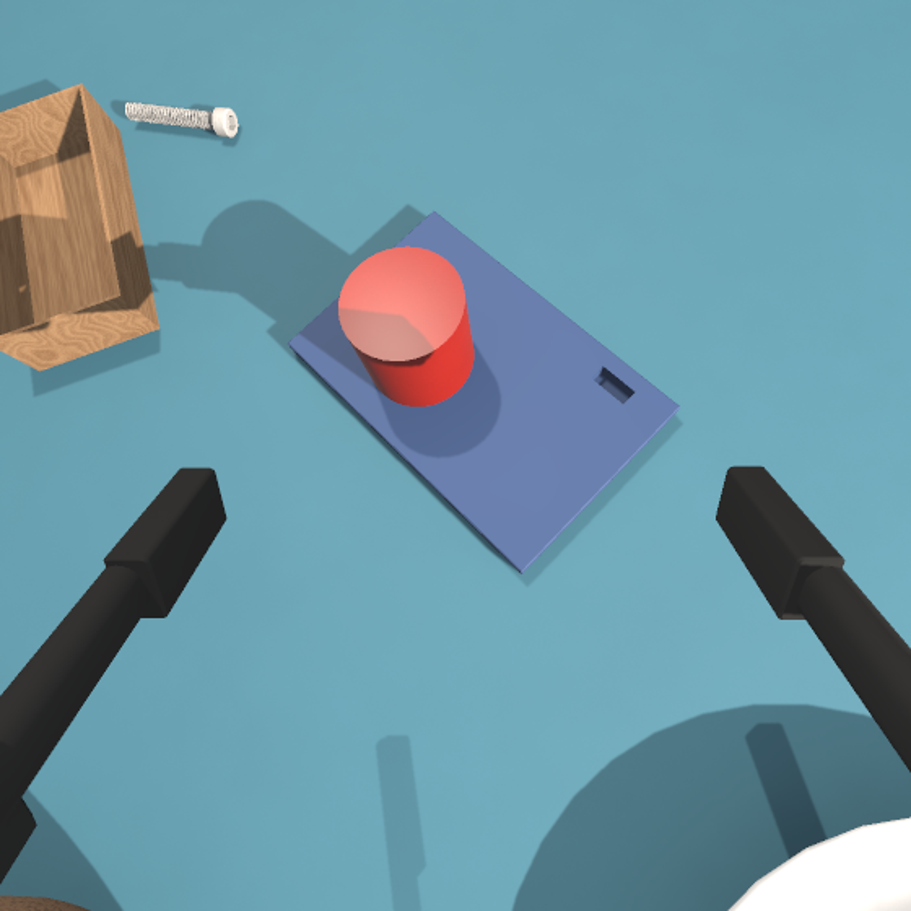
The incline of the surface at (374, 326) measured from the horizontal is 0°.
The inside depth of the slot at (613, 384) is 0.3 inches.
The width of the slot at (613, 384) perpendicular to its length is 0.3 inches.
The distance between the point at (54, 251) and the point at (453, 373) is 8.3 inches.
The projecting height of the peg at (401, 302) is 1.6 inches.
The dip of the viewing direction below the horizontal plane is 73°.
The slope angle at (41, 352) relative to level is 90°.
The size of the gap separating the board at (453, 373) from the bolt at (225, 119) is 4.3 inches.
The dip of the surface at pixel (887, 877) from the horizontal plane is 29°.
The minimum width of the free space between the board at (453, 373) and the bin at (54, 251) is 2.6 inches.
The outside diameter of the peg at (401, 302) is 1.7 inches.
